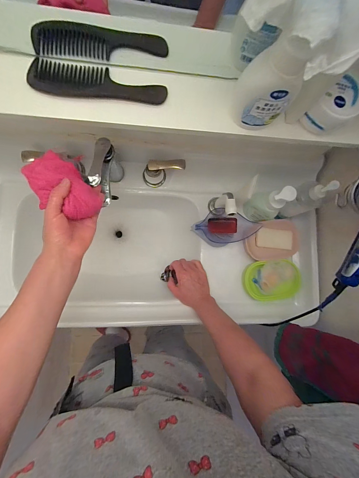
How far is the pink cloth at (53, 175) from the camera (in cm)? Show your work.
Edge pixels: (36, 158), (93, 217)
Actual span ≈ 14.3 cm
Span in pixels = √((93 − 36)² + (217 − 158)²) = 82 px
Focal length ≈ 230 px
Distance from the camera = focal length × actual span / span in pixels = 230 × 14.3 / 82 = 40.1 cm
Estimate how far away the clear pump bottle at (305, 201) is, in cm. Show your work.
Edge pixels: (280, 209), (340, 186)
Actual span ≈ 15.7 cm
Span in pixels = √((340 − 280)² + (209 − 186)²) = 64 px
Distance from the camera = focal length × actual span / span in pixels = 230 × 15.7 / 64 = 56.4 cm
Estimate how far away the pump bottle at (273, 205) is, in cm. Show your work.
Edge pixels: (243, 208), (296, 196)
Actual span ≈ 14.2 cm
Span in pixels = √((296 − 243)² + (208 − 196)²) = 54 px
Distance from the camera = focal length × actual span / span in pixels = 230 × 14.2 / 54 = 60.5 cm
